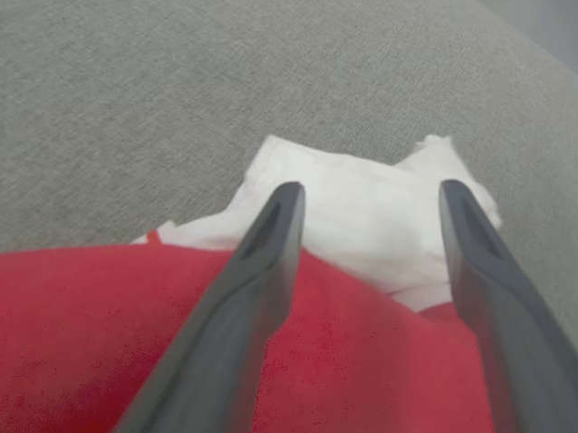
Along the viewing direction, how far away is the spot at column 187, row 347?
7.4 centimetres
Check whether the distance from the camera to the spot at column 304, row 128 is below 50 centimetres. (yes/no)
yes
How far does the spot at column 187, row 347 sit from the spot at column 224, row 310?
0.8 centimetres
